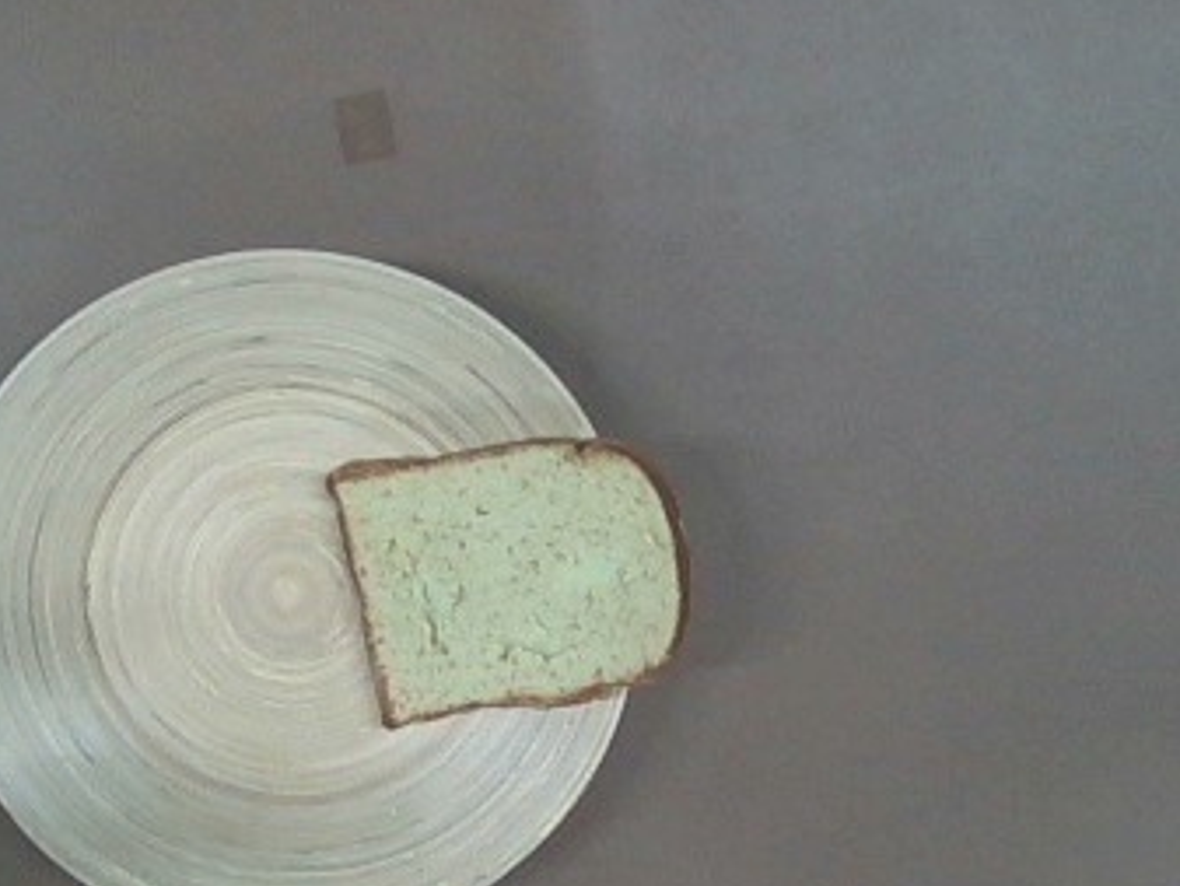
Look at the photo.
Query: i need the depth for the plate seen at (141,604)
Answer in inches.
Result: about 23.8 inches
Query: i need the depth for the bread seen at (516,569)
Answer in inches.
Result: about 22.1 inches
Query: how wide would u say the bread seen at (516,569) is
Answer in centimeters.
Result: about 14.1 centimeters
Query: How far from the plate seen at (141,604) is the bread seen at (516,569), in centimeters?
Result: about 17.2 centimeters
